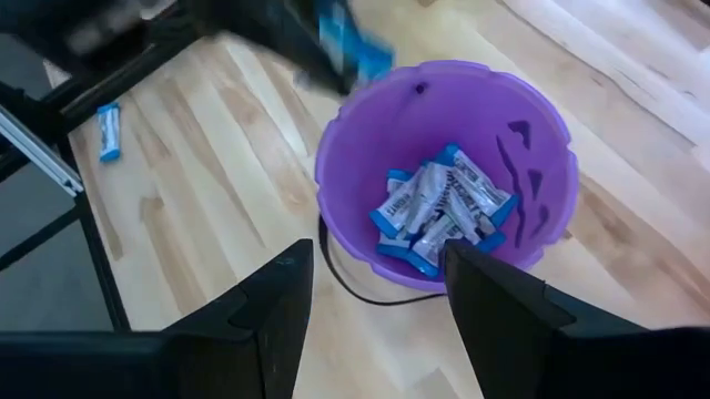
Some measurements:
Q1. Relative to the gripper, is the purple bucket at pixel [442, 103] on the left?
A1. no

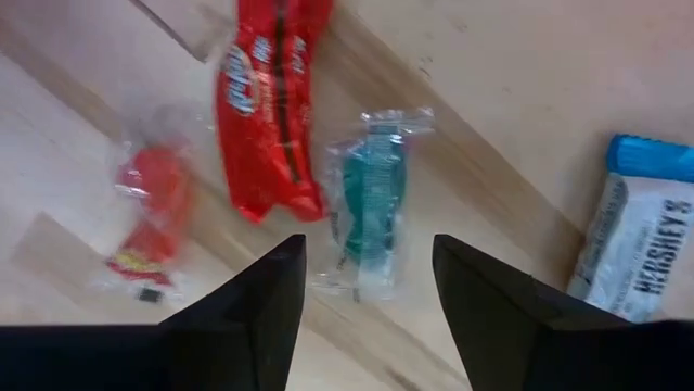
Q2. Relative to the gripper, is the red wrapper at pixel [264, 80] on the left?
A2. yes

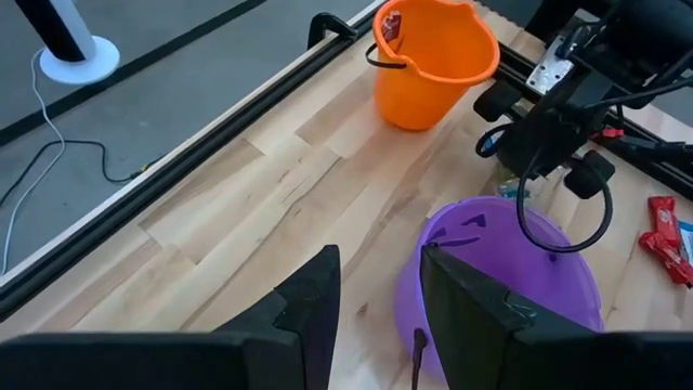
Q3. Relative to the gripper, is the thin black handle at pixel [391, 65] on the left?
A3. no

